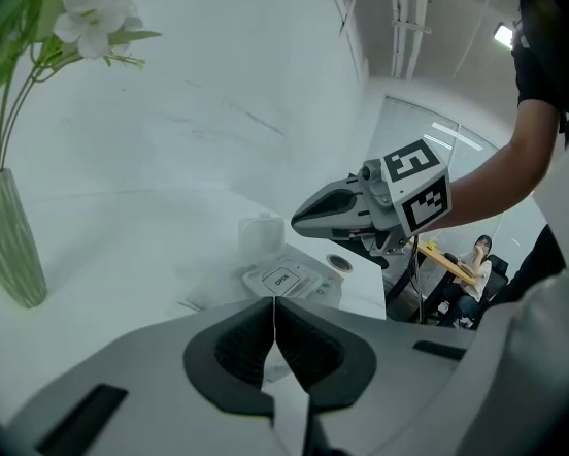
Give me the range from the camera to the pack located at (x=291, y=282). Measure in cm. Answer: 18.0 cm
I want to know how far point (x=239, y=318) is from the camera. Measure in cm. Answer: 7.5 cm
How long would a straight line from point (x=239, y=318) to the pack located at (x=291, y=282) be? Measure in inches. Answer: 4.3 in
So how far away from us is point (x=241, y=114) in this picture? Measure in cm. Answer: 49.9 cm
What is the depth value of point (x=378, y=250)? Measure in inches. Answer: 7.6 in
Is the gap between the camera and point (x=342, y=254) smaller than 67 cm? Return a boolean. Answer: true
